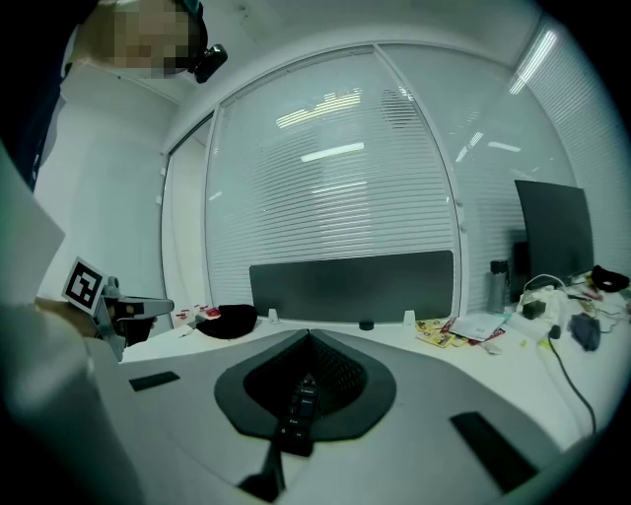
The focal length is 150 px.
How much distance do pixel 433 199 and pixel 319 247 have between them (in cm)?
45.9

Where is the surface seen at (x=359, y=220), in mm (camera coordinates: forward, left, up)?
(520, -169, 119)

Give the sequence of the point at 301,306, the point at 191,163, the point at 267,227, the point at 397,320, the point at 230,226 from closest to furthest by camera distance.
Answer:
the point at 397,320 < the point at 301,306 < the point at 267,227 < the point at 230,226 < the point at 191,163

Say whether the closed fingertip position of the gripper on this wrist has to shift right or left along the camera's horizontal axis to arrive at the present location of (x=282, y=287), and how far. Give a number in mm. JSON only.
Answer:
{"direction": "left", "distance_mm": 115}

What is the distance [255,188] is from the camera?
667 mm

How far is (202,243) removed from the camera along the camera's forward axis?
2.539 feet

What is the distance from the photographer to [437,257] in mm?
400

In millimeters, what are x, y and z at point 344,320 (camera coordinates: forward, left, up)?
(509, -115, -244)

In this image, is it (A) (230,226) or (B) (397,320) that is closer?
(B) (397,320)

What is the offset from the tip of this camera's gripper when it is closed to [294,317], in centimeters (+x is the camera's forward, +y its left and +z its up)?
(46.6, 6.8, -20.7)

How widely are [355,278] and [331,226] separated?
0.212 m

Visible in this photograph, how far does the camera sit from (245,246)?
0.683 m

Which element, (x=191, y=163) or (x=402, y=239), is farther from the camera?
(x=191, y=163)

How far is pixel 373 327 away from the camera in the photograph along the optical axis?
1.506 feet

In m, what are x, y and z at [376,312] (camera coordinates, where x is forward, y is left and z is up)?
(0.471, -0.218, -0.204)

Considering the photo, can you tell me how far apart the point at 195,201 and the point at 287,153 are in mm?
872

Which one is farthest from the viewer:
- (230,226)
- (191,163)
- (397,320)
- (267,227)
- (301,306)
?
(191,163)

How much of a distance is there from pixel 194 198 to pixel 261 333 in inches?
45.22

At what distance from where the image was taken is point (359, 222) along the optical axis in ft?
1.707

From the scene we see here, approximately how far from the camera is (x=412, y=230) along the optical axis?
46.0 cm

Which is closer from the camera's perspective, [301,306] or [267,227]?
[301,306]

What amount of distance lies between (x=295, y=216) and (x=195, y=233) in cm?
89.6

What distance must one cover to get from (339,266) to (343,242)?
0.097 meters

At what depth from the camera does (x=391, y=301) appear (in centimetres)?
45.3

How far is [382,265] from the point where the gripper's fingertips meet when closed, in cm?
42.4

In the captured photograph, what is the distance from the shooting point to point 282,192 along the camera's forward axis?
0.620 meters

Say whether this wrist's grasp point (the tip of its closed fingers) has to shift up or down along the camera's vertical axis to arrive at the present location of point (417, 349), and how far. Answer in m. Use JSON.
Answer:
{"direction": "down", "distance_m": 0.204}
